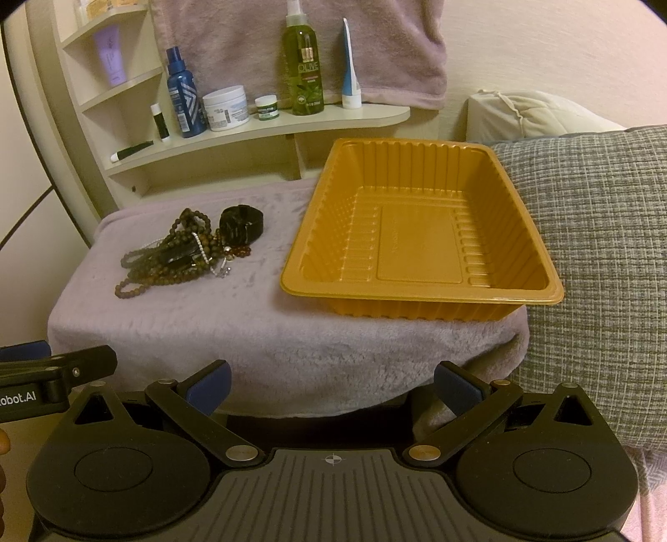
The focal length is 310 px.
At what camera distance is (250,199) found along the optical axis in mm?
412

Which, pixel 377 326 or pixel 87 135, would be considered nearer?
pixel 377 326

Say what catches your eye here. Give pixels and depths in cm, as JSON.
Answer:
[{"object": "green bottle marked OLIVE", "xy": [302, 66], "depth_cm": 32.7}, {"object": "orange plastic tray", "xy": [421, 287], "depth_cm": 20.4}, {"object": "mauve towel", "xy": [243, 52], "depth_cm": 33.5}, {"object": "grey woven cushion", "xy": [600, 250], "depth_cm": 21.4}]

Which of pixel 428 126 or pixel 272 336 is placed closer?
pixel 272 336

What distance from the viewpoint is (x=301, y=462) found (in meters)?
0.054

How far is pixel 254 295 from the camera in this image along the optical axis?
0.294 m

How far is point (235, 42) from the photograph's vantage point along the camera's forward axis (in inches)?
12.62

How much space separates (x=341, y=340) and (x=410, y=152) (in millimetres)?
255

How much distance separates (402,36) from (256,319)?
405 millimetres

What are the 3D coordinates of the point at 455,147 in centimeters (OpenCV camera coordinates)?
(15.3, -18.1, 34.8)

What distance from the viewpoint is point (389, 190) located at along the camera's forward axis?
392 millimetres

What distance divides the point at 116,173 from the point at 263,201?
287 mm

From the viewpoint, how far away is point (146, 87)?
0.367 meters

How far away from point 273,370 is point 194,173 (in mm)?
410

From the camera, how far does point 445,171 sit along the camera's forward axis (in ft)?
1.207

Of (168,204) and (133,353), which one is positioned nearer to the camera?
(133,353)

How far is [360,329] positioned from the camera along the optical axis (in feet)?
0.851

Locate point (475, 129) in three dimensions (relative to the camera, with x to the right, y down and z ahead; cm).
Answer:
(22.3, -25.5, 41.4)
